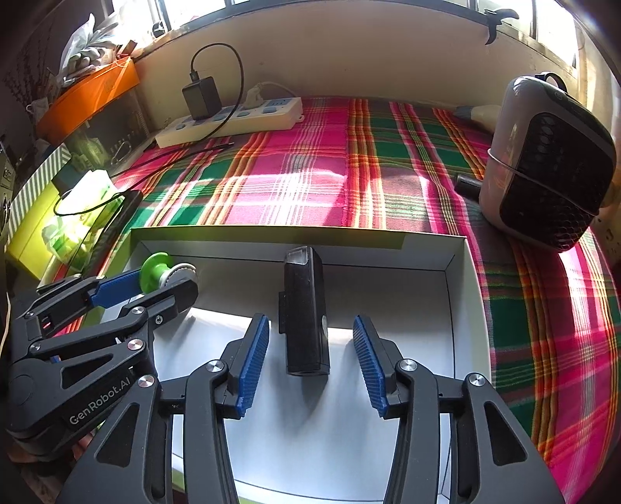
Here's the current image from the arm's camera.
1. From this vantage point, how far off is the point at (197, 394)? No need to be exact. Spell it out.
six centimetres
2. What's the 3D distance the point at (233, 178) to the point at (197, 394)? No need to be exact. Spell it out.
twenty-one centimetres
3. Of the point at (173, 254) and the point at (473, 162), which is a longer way from the camera?
the point at (473, 162)
4. Distance of the point at (173, 254) relative to the point at (452, 198)? No need to be exact. Spell it out.
twenty-four centimetres
